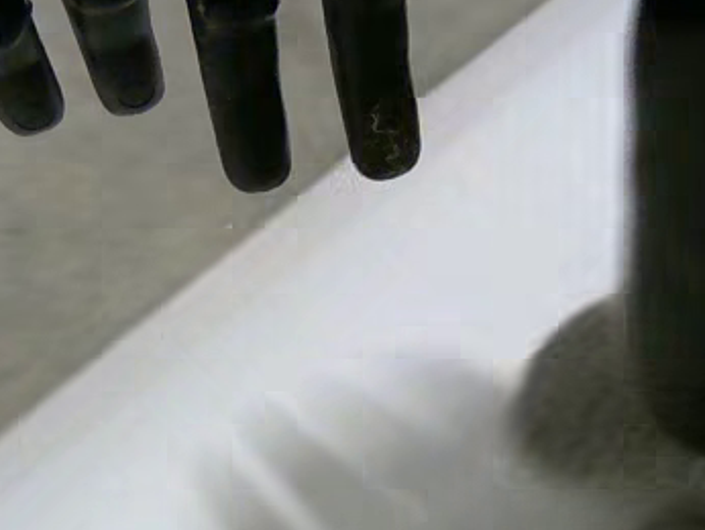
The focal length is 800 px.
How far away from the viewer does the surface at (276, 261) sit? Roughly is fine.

About 50 cm

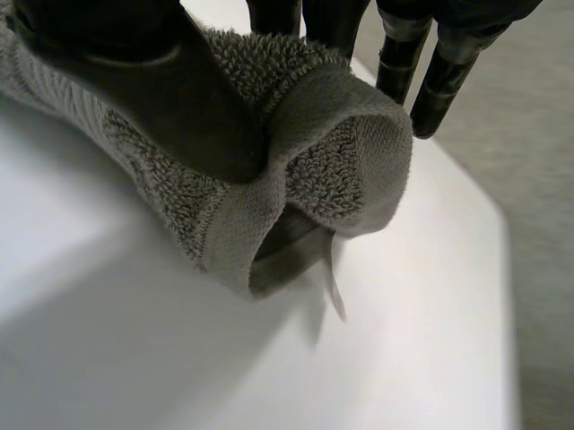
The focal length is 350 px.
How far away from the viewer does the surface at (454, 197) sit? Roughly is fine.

About 55 cm

